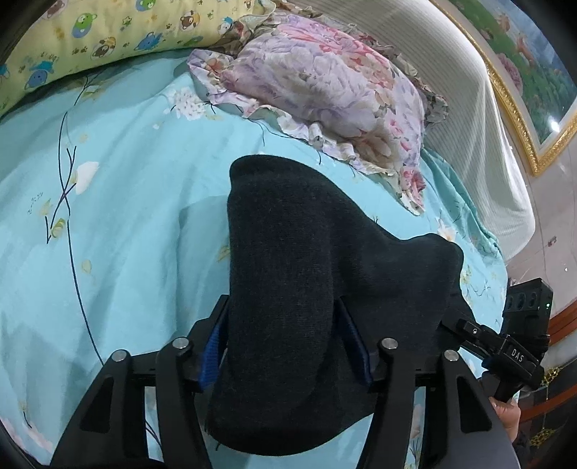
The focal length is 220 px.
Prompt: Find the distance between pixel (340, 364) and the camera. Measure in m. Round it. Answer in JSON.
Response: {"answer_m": 0.09}

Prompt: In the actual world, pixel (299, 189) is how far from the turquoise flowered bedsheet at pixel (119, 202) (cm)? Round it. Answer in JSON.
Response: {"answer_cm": 12}

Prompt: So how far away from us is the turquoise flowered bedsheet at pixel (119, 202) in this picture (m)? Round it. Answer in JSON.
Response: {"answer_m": 0.12}

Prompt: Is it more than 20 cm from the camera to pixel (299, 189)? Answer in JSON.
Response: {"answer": false}

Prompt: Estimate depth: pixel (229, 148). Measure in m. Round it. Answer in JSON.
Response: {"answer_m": 0.20}

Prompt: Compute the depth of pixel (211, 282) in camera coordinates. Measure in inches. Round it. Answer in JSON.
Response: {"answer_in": 5}

